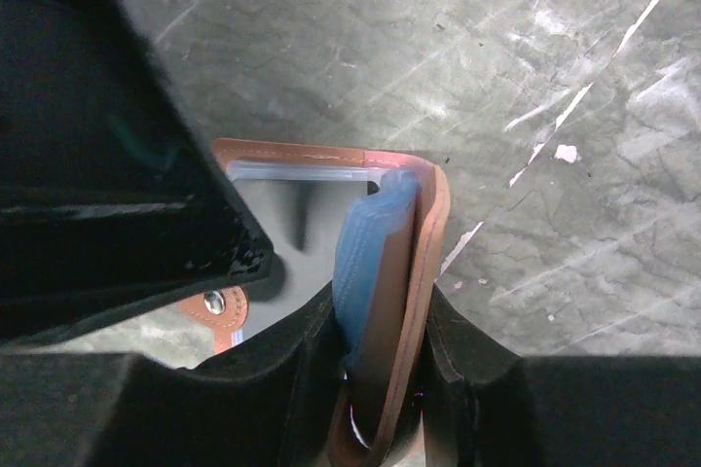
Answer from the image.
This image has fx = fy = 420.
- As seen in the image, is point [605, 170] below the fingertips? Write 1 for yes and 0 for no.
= 0
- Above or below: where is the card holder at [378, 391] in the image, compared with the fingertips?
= below
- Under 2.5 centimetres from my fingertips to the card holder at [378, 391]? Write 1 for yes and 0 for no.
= 0
